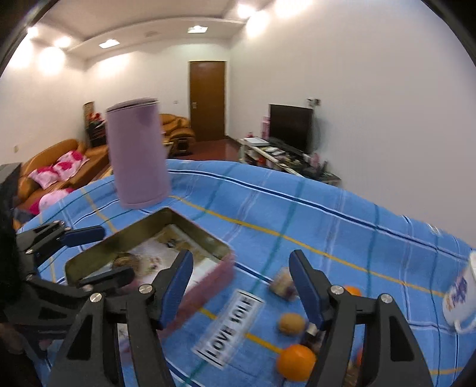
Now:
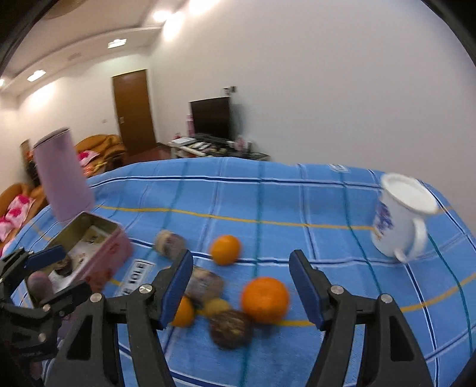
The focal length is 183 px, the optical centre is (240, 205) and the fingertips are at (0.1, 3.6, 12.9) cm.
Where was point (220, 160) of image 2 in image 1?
[338, 191]
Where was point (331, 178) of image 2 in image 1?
[429, 240]
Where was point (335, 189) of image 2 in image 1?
[430, 253]
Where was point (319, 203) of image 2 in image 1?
[415, 263]
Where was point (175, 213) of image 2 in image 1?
[285, 240]
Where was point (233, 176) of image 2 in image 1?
[351, 214]
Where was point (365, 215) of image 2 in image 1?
[442, 282]
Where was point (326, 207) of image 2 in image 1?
[420, 269]
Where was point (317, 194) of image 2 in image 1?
[417, 254]
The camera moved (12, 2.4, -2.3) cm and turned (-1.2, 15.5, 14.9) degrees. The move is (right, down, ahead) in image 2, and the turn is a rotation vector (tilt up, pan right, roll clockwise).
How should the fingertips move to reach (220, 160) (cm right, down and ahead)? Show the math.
Match in image 1: (338, 191)
Lens distortion: too large to triangulate
Estimated depth: about 35.7 cm
Right of the camera: about -4.0 cm
Down from the camera: about -9.0 cm
From the fingertips = (right, down, depth) - fingertips = (-4.0, -9.0, 35.7) - (0.1, 3.6, 12.9) = (-4.1, -12.6, 22.8) cm
Between the fingers? no
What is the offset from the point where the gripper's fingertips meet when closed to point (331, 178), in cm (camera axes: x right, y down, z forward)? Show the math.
Match in image 1: (429, 240)
Lens distortion: too large to triangulate
Estimated depth: about 29.6 cm
Right of the camera: about 16.4 cm
Down from the camera: about -4.8 cm
From the fingertips = (right, down, depth) - fingertips = (16.4, -4.8, 29.6) - (0.1, 3.6, 12.9) = (16.3, -8.4, 16.7) cm
Between the fingers? no
